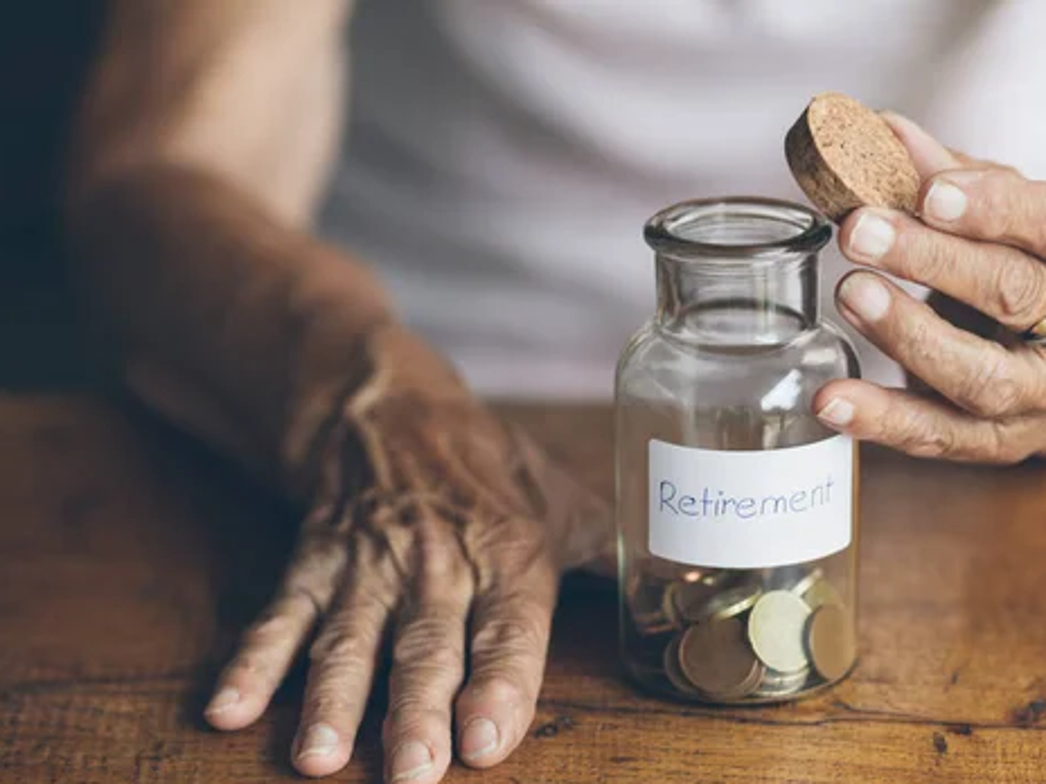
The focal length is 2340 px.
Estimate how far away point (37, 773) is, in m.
0.659
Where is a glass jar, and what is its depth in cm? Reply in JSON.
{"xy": [733, 465], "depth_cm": 64.3}
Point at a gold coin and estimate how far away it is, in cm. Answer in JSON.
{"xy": [781, 631], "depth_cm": 66.9}
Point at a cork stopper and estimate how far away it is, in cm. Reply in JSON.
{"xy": [851, 158], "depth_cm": 62.1}
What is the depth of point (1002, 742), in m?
0.662
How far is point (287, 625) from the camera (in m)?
0.707
